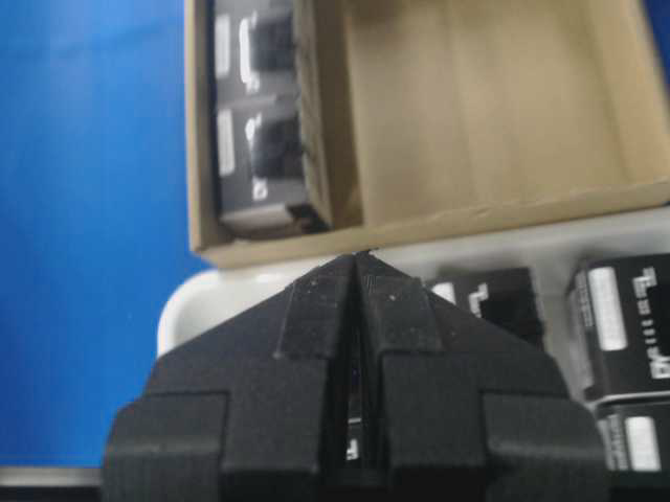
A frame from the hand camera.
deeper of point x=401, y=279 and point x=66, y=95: point x=66, y=95
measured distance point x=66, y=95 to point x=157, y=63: 6 cm
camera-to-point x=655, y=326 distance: 28 cm
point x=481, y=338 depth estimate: 10 cm
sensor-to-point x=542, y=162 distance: 37 cm
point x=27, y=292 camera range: 40 cm
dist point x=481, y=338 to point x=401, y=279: 3 cm
